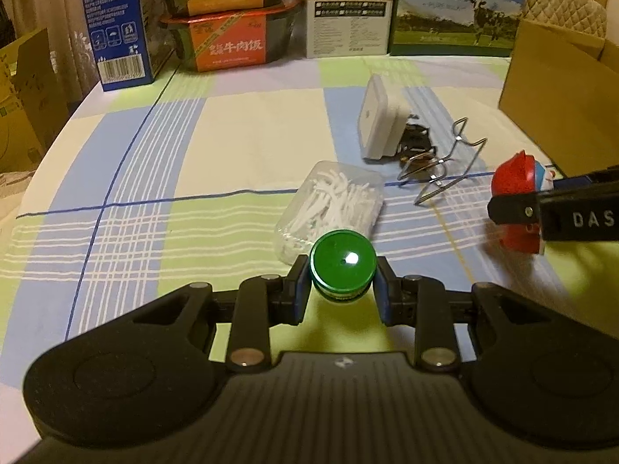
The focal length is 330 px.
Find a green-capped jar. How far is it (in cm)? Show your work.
Position in the image: (343, 264)
Edge pixels: (309, 266), (376, 266)
Span in pixels = 376 - 309 = 67 px
Real span ≈ 2.9 cm
Depth = focal length · real span / span in pixels = 330 · 2.9 / 67 = 14.3 cm
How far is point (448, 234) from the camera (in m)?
0.244
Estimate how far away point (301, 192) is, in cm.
23.6
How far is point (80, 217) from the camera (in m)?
0.223
